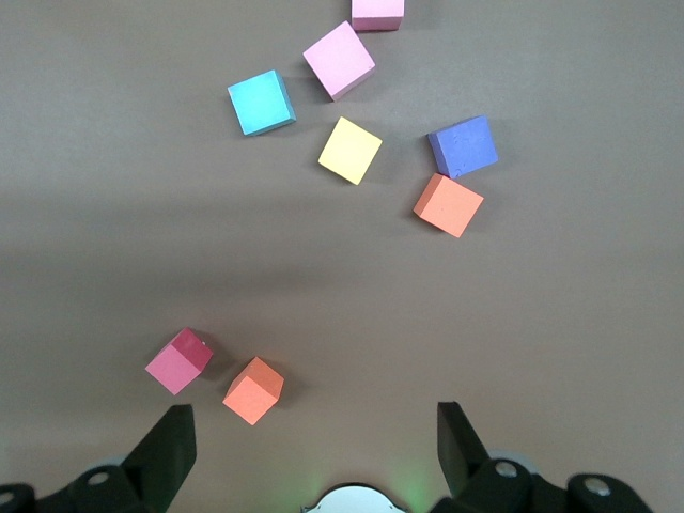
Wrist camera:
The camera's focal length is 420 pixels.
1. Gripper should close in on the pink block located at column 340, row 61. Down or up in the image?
Up.
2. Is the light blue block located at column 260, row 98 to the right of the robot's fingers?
No.
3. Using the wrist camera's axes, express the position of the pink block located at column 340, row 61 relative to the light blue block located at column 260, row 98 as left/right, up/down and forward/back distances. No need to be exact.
Right 10 cm, up 4 cm, back 2 cm.
